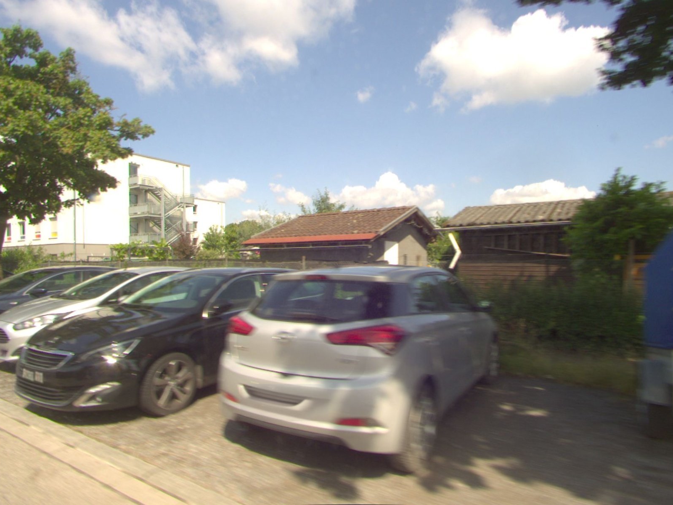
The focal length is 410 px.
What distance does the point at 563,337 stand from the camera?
7.31 meters

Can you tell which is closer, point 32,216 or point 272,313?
point 272,313

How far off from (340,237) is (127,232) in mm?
36626

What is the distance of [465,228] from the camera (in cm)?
1047

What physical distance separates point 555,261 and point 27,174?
13520mm

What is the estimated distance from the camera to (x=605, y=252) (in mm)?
7928

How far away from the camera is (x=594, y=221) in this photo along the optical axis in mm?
7846

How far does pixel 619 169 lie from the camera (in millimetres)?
7909

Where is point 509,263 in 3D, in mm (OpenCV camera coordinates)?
(3691, 220, 8678)

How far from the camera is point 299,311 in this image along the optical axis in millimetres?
3666

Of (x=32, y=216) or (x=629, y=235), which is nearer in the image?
(x=629, y=235)

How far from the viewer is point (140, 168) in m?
43.7

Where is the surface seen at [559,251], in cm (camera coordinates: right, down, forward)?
(532, -2, 966)

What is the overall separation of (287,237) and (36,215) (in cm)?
724

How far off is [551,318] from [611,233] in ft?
6.85

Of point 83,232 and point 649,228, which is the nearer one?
point 649,228

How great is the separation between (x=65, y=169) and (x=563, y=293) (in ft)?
36.6

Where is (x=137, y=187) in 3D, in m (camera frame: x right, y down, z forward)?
(-19.66, -6.23, 41.78)

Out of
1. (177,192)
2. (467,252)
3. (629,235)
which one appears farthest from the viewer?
(177,192)

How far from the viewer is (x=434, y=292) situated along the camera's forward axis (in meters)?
3.92

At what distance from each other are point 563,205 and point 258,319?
1014 centimetres

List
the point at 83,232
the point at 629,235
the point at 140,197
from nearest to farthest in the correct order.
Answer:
the point at 629,235 < the point at 83,232 < the point at 140,197

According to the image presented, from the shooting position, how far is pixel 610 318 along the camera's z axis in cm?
691
